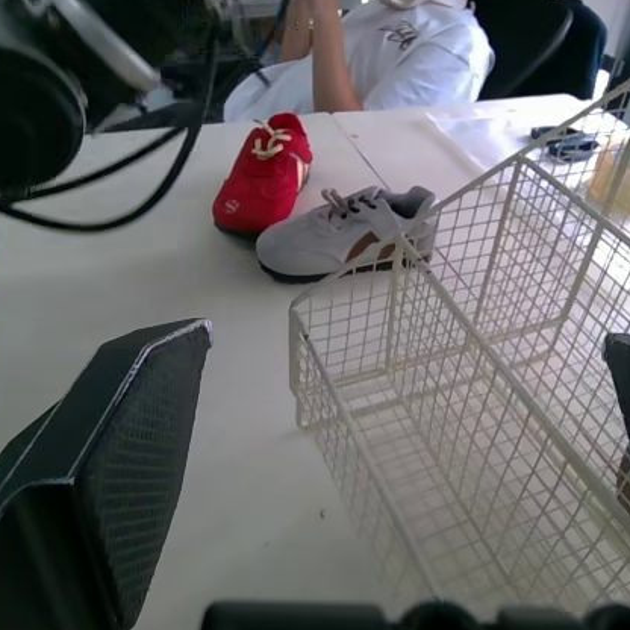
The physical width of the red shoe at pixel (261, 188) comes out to sixty-seven millimetres.
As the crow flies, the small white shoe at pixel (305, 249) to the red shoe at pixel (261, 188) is ninety-two millimetres.
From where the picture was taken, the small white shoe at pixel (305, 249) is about four hundred ninety-eight millimetres away.
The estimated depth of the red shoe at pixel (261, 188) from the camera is five hundred forty-nine millimetres.
